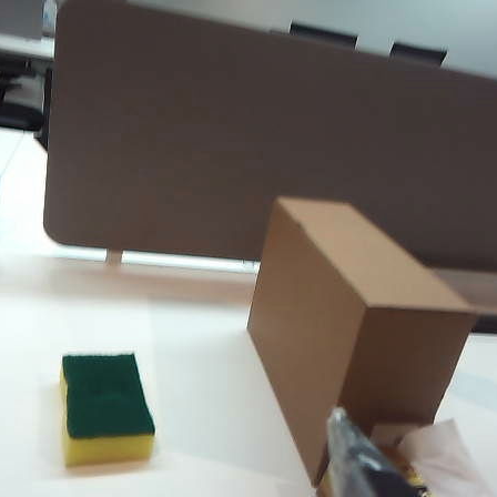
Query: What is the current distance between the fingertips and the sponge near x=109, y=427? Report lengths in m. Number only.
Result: 0.336
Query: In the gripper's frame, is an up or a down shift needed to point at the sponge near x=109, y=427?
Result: down
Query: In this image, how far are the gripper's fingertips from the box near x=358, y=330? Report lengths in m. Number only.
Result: 0.303
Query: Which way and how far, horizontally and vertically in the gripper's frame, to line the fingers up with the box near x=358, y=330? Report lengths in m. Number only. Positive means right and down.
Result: (0.122, 0.163)
